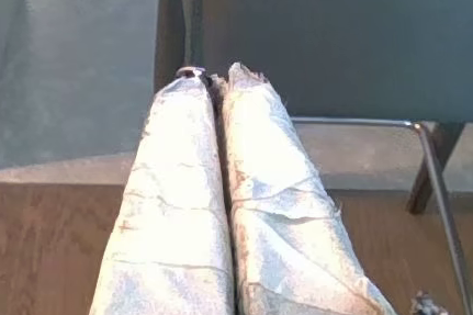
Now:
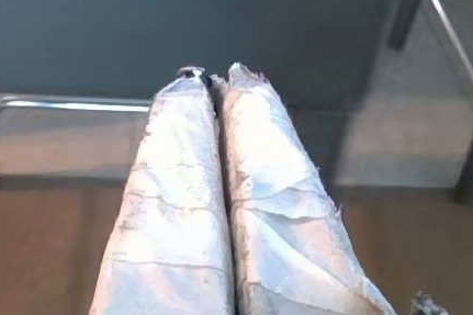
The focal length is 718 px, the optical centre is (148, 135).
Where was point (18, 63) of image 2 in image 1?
out of view
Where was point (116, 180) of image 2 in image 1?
hidden
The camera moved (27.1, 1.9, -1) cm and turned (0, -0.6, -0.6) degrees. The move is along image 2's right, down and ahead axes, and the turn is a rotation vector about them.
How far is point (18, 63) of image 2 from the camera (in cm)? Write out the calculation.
Same point in image 1: out of view, so can't triangulate
Depth ~ 40.4 cm
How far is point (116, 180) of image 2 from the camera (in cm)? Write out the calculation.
Same point in image 1: hidden, so can't triangulate
Depth ~ 110.1 cm
